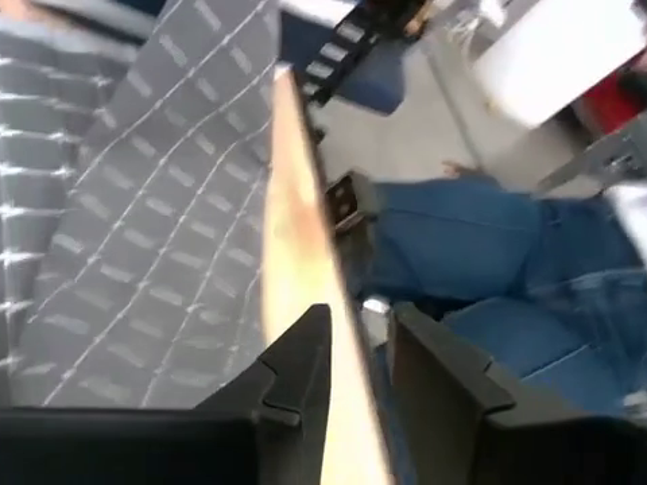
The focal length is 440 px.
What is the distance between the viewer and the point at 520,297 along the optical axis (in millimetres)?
663

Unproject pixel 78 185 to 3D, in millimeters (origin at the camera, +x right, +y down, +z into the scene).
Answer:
(-167, -39, 290)

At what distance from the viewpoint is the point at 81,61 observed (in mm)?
341

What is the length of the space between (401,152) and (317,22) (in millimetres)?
1762

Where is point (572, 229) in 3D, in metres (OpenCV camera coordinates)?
(0.377, -0.019, 0.673)

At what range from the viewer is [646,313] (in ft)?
1.96

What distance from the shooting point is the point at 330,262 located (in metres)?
0.40

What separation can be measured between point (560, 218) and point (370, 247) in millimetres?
452

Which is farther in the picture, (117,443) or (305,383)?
(305,383)

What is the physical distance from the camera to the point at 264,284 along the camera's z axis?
34.3 centimetres

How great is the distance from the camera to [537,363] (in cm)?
55.9

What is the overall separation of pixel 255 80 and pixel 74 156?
0.15 metres

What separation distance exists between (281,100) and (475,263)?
359mm

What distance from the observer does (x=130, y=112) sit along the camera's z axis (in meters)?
0.33

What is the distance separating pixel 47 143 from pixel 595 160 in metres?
2.54

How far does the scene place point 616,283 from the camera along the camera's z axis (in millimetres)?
610

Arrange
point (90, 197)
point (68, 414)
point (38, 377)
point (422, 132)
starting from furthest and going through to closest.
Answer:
point (422, 132) → point (90, 197) → point (38, 377) → point (68, 414)

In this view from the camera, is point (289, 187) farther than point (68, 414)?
Yes

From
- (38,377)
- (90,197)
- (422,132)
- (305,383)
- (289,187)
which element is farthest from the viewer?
(422,132)

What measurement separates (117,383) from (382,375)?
212 mm

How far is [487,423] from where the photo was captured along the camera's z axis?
5.5 centimetres

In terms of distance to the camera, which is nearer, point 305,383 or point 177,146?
point 305,383

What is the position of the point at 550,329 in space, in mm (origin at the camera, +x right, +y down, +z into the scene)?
(313, 120, 610)
